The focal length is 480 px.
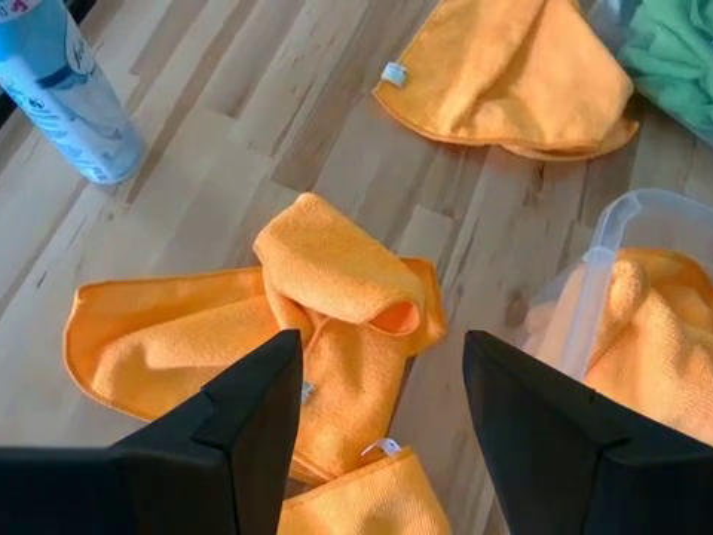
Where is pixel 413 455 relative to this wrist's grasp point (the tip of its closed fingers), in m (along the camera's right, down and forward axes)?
(0.030, 0.104, 0.207)

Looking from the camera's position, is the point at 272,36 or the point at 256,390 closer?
the point at 256,390

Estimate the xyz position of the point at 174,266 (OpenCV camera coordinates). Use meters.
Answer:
(-0.149, -0.001, 0.389)

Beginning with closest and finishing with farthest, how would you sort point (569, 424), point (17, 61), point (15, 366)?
point (569, 424)
point (17, 61)
point (15, 366)

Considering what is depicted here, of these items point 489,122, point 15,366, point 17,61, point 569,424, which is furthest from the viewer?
point 489,122

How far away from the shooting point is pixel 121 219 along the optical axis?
397 mm

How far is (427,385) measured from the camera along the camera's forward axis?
377 millimetres

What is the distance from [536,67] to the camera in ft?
1.512

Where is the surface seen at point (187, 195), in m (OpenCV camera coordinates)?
(-0.145, -0.062, 0.409)

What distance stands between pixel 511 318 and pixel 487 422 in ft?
1.068

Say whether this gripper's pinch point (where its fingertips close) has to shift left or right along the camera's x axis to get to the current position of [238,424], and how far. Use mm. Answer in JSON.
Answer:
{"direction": "left", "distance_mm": 23}

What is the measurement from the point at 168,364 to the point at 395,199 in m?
0.229

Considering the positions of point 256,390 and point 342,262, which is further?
point 342,262

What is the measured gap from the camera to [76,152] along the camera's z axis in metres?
0.356

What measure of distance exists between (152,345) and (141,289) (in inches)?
1.71

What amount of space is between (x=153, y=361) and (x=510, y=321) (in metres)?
0.281

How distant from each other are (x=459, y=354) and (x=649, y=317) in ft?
0.530

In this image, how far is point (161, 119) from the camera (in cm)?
42.9

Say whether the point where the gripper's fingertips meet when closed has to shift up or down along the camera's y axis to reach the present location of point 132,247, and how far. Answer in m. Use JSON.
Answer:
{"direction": "up", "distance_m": 0.037}

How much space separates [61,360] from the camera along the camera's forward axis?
35.9cm

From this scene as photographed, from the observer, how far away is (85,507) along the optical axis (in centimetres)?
3.4

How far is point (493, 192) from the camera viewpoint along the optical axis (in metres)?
0.435

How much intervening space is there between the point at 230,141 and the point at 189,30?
132 millimetres

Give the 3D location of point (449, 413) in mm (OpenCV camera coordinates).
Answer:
(72, 113, 372)

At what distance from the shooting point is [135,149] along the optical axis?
0.400 meters

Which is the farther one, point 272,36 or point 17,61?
point 272,36

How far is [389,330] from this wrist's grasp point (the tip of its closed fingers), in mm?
233
